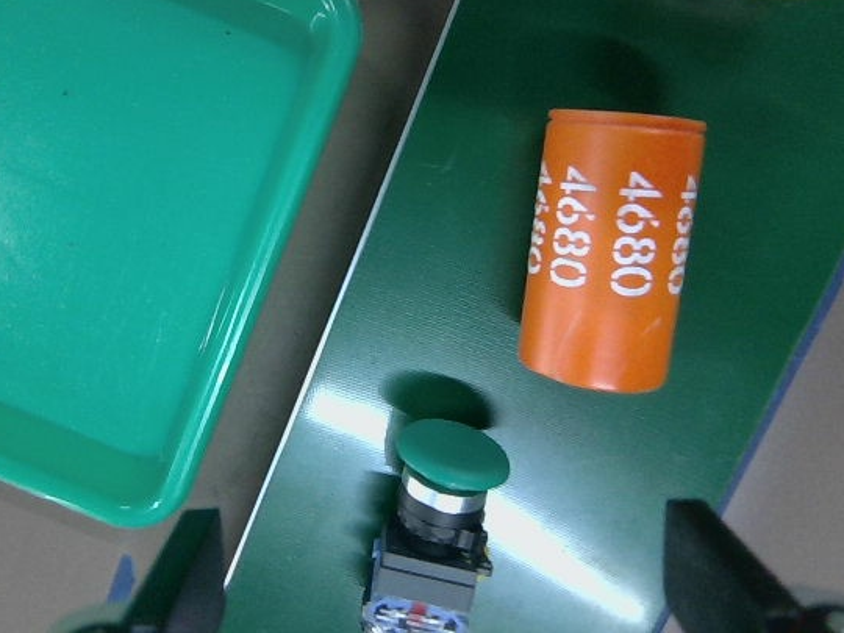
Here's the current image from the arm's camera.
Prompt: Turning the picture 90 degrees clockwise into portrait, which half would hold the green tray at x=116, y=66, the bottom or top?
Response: top

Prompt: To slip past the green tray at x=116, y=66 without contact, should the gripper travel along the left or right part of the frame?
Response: right

